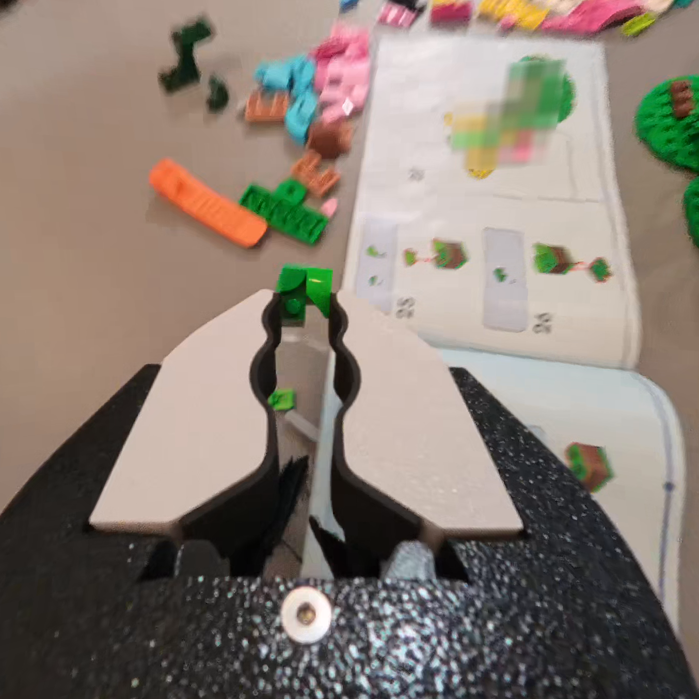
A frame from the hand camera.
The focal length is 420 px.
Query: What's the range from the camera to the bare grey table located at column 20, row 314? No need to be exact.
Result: 0.19 m
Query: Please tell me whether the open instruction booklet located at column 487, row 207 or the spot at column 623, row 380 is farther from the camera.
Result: the open instruction booklet located at column 487, row 207
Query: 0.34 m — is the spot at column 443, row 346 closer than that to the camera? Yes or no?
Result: yes
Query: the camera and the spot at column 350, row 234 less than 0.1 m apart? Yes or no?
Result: no
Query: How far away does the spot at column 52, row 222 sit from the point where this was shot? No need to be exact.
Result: 0.21 m
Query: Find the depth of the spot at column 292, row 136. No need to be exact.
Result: 0.23 m
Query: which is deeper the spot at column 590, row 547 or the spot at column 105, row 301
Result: the spot at column 105, row 301
